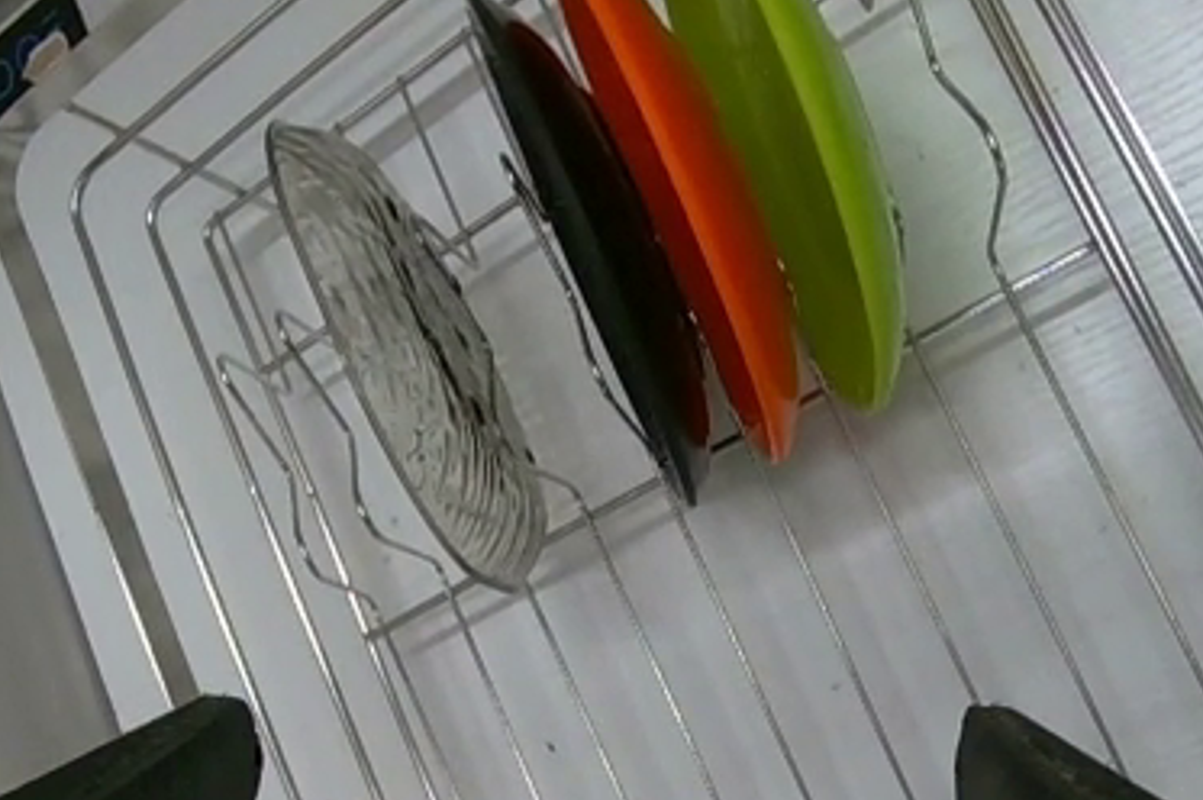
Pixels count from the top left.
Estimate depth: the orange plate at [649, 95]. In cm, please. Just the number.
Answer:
27
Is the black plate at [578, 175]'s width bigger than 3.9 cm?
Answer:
no
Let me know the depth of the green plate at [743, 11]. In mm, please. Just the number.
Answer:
277
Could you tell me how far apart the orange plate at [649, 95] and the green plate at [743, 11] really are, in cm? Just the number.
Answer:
3
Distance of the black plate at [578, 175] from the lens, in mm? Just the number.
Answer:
287
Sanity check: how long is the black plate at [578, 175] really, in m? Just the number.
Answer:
0.12
